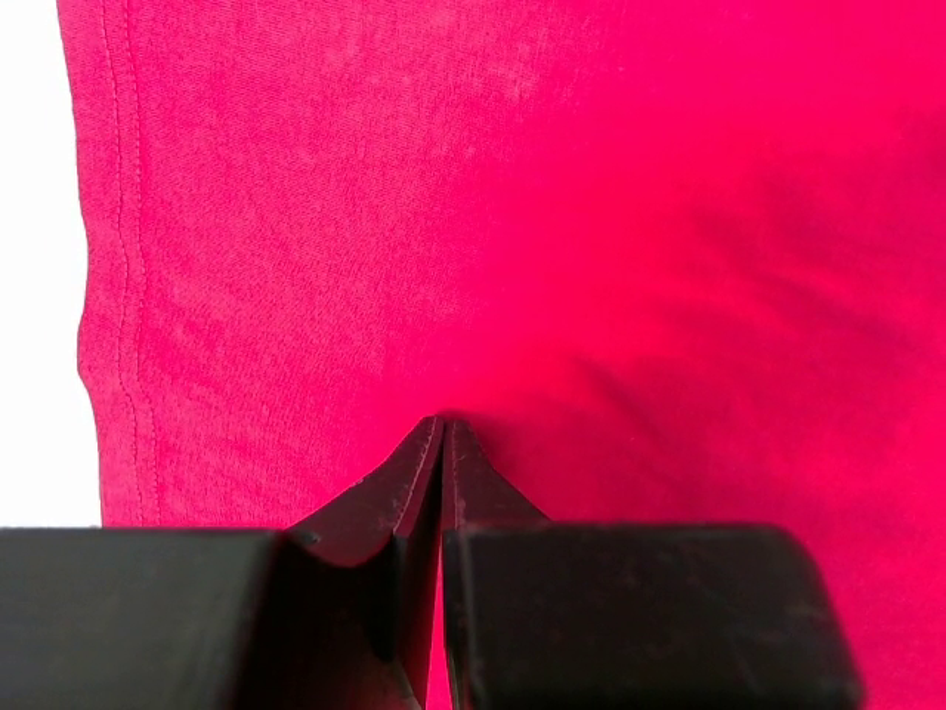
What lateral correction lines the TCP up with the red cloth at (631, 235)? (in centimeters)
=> Right: 4.2 centimeters
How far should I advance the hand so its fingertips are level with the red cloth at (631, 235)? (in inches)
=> 0.8 inches
